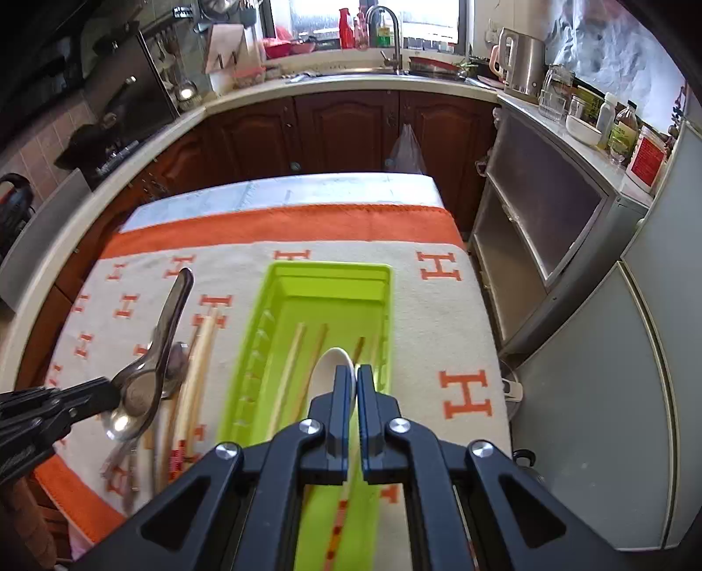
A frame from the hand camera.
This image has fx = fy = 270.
Am I right that the point at (144, 326) is closer to the camera than the point at (459, 415), or not?
Nope.
What is the distance between the point at (459, 415) and the point at (316, 331), measured point to point? Report lengths in centimeters.
Approx. 15.4 centimeters.
Work out how far the point at (483, 211) is from the point at (315, 478). Report lengths in centimeters.
Approx. 114.8 centimeters.
